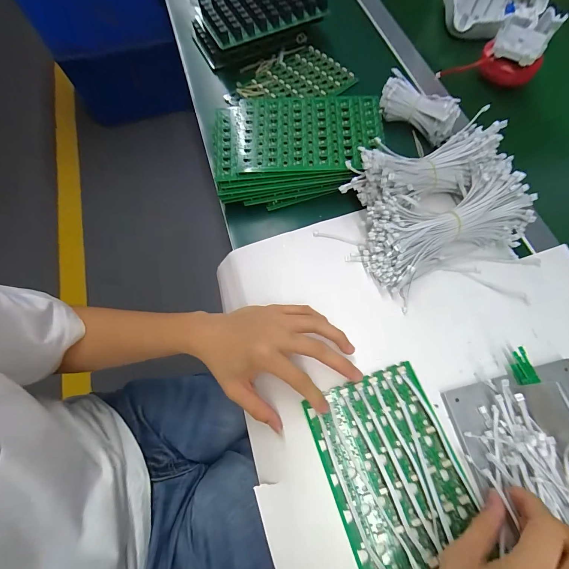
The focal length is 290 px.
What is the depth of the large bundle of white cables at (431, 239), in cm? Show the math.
Endpoints: (348, 260), (525, 178)
Physical span ≈ 22.3 cm
Apparent span = √((525 - 348)² + (260 - 178)²) = 195 px
Depth = focal length · physical span / apparent span = 290 · 22.3 / 195 = 33.2 cm
